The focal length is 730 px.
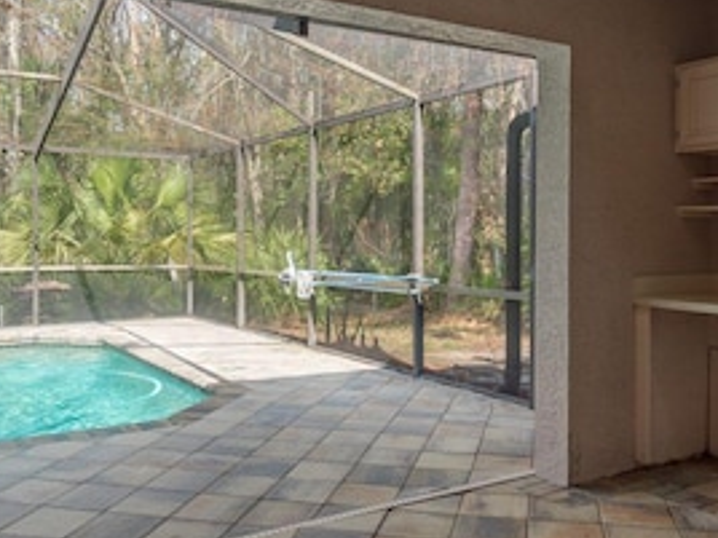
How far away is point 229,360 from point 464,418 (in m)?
2.65

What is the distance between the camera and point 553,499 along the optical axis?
10.7ft

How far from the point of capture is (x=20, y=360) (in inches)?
285

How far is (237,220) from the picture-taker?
837 cm

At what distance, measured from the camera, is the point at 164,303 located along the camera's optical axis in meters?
8.95

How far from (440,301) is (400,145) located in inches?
52.0

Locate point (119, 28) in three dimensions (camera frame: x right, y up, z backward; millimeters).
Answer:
(-2472, 2517, -7566)

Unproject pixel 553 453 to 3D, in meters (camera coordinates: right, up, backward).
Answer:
(0.92, -0.86, -3.47)

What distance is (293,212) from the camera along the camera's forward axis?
7.34 meters

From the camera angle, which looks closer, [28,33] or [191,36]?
[191,36]

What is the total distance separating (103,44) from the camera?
7.43m

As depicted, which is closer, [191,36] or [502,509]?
[502,509]

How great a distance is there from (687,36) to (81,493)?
3708 mm

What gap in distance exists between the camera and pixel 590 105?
133 inches

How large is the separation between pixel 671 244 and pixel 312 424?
230cm

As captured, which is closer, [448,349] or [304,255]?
[448,349]

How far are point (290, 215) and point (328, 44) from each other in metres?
2.20

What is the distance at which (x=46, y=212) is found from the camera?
322 inches

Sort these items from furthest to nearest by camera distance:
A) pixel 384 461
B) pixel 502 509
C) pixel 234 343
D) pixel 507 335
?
pixel 234 343
pixel 507 335
pixel 384 461
pixel 502 509

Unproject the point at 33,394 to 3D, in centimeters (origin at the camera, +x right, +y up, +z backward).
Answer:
(-278, -106, -647)

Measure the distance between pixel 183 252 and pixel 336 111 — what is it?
339 cm

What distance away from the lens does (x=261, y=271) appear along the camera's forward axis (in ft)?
26.1

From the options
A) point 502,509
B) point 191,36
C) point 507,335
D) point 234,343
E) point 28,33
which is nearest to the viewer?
point 502,509
